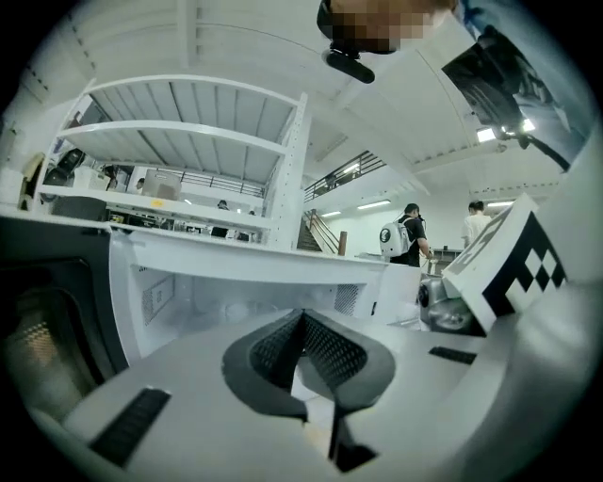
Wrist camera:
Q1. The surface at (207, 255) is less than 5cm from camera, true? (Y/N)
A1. N

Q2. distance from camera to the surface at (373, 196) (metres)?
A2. around 4.14m

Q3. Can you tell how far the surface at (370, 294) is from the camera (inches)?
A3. around 8in

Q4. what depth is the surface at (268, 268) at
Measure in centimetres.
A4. around 13cm

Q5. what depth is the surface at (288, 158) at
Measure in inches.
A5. around 28in

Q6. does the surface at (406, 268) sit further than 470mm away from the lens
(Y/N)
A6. N

